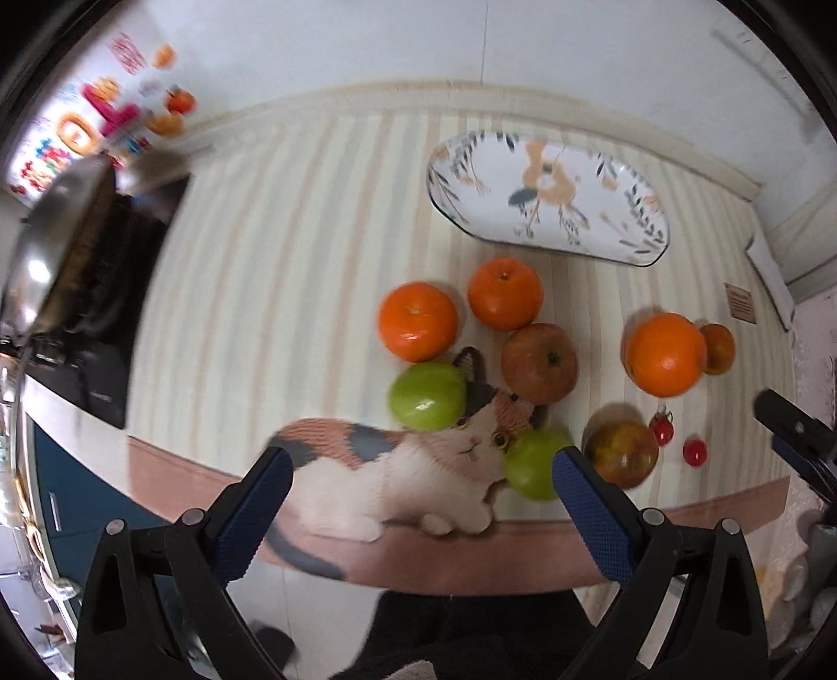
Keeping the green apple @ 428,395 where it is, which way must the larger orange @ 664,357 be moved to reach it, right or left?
Left

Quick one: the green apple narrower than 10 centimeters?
Yes

